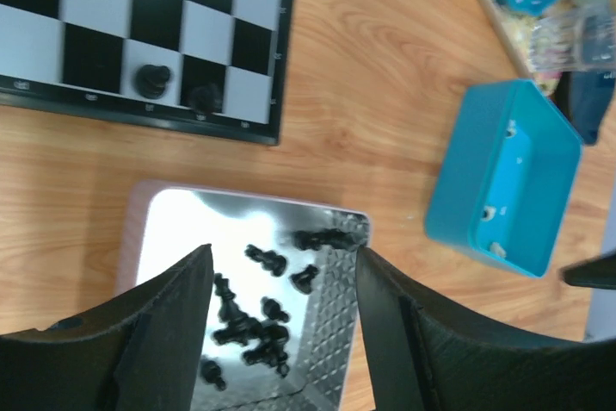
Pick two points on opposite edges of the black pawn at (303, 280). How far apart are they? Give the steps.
Real size: about 2.4 cm
Edges: (296, 288), (316, 268)
Size in the image = sqrt((316 - 296)^2 + (288 - 268)^2) = 28 px
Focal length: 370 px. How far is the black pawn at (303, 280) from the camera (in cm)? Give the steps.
Distance from the camera = focal length * real size / size in the image = 370 * 2.4 / 28 = 31.7 cm
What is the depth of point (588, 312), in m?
0.724
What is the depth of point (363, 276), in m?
0.131
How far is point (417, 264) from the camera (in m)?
0.409
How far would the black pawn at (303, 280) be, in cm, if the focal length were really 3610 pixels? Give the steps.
Distance from the camera = focal length * real size / size in the image = 3610 * 2.4 / 28 = 309.4 cm
